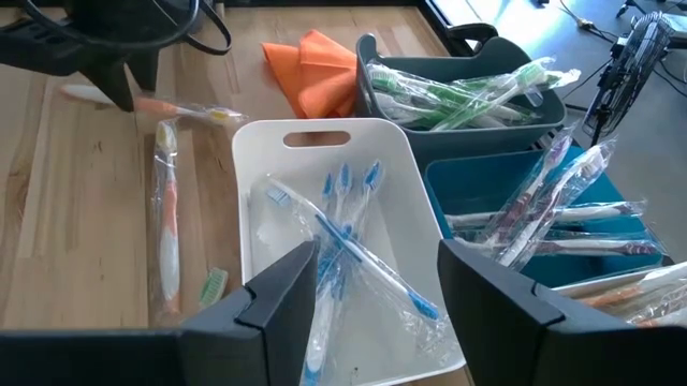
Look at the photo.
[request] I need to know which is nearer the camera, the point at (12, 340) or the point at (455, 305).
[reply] point at (12, 340)
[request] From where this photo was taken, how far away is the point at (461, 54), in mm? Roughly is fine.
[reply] 493
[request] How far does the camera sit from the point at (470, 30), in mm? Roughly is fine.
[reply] 490
